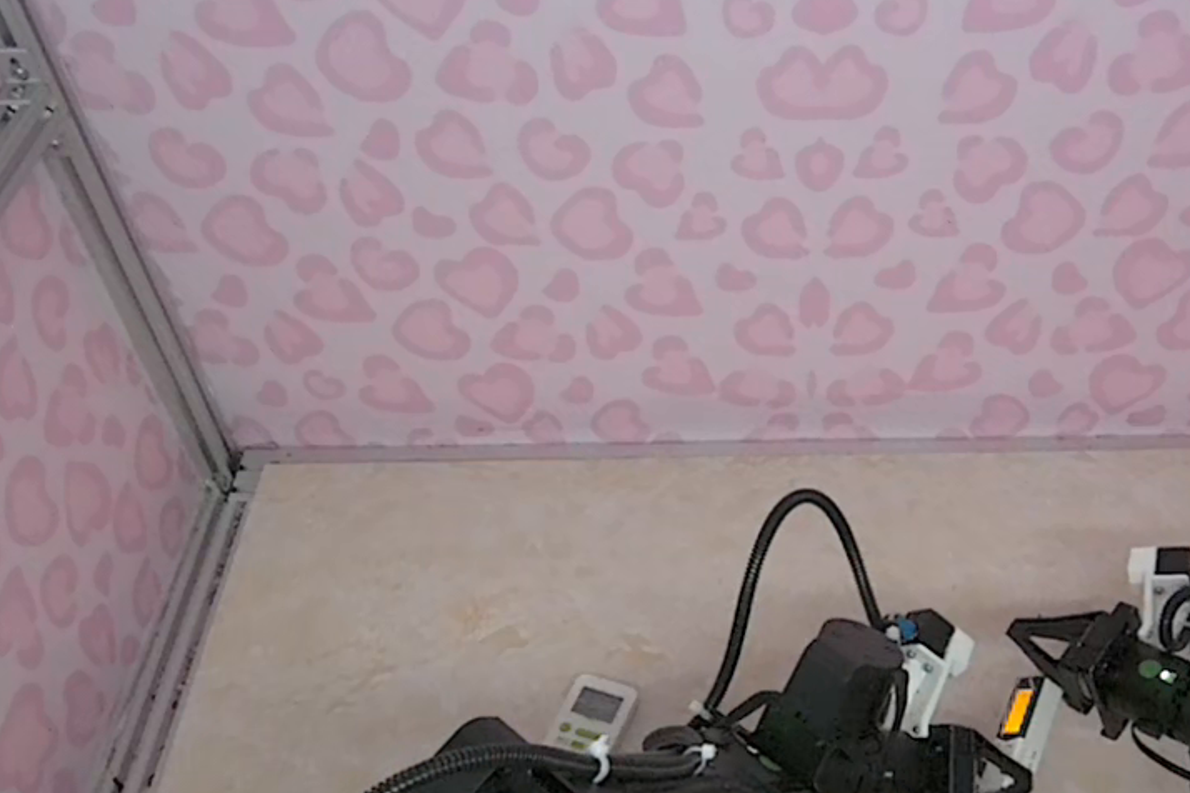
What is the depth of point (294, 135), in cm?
99.7
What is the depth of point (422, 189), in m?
1.042
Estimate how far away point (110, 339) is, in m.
1.081
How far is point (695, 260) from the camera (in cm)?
110.2
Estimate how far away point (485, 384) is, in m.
1.199
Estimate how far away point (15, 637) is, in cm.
94.9
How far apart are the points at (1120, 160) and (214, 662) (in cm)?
87.9
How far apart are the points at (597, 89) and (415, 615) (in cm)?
47.4
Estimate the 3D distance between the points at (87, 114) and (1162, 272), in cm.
90.3
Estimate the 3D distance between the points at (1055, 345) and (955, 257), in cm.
14.8
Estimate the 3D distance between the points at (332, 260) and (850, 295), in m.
0.459
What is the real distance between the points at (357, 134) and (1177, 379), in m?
0.778
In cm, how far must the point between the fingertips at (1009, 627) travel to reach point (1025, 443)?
32.6
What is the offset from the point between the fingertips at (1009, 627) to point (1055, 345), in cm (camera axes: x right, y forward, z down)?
8.5, 19.8, -25.6
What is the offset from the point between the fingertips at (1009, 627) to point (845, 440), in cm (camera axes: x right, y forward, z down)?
-10.8, 27.5, -17.3
